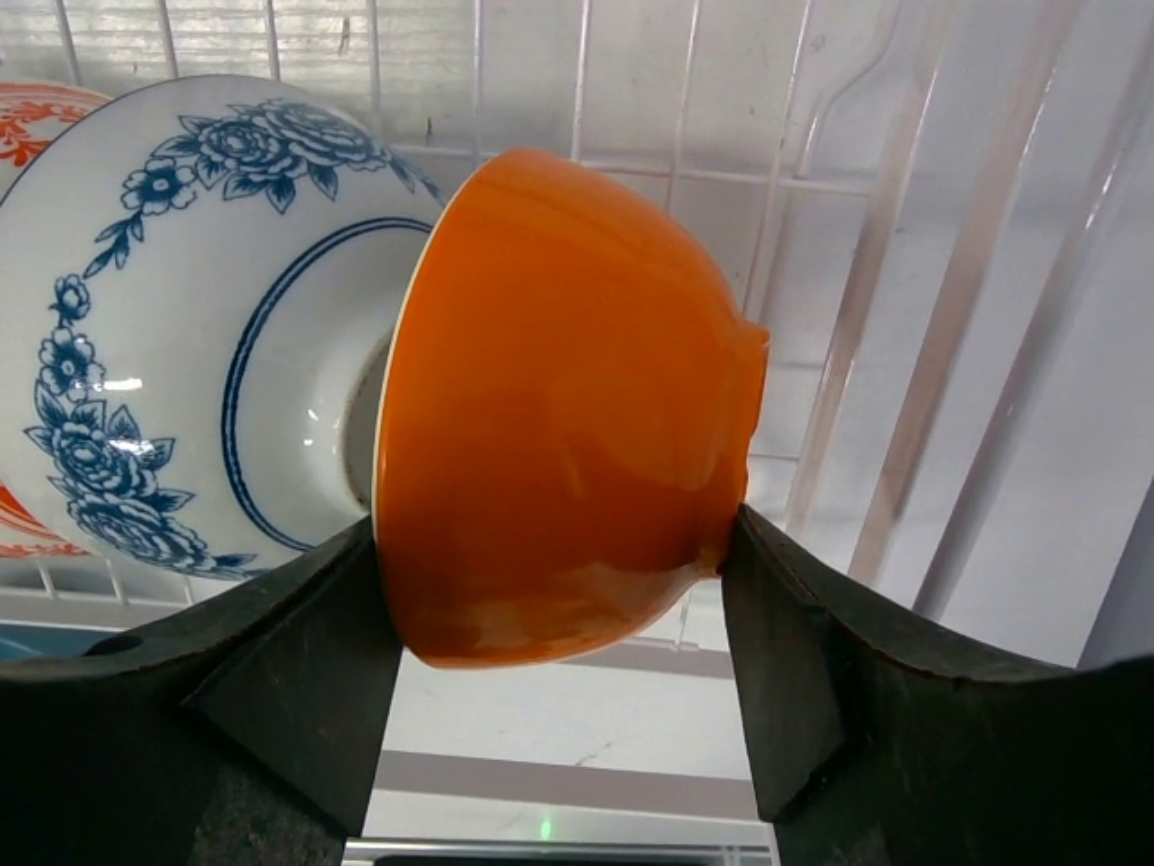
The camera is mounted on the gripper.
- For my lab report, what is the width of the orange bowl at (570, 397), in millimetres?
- Approx. 64mm.
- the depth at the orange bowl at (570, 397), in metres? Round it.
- Approx. 0.11m.
